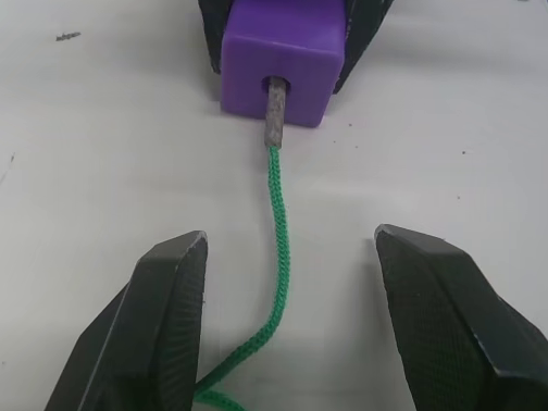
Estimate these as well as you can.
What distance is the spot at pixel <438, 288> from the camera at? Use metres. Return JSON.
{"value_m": 0.069}
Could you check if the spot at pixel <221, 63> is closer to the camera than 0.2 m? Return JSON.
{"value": true}
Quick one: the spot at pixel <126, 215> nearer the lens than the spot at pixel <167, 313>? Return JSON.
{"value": false}
